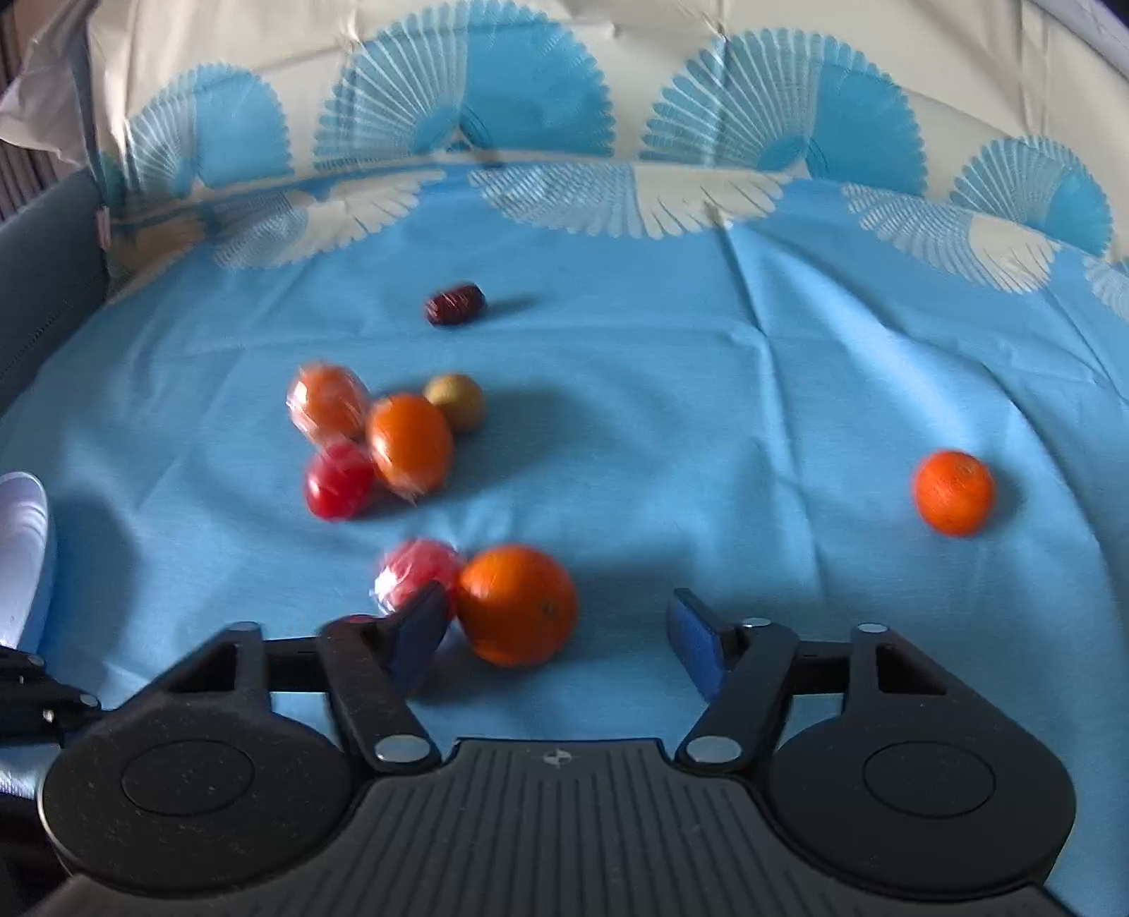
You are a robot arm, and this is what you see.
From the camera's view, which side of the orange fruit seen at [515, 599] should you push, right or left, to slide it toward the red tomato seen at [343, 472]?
Right

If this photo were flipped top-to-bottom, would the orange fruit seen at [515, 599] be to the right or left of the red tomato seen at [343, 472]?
Right

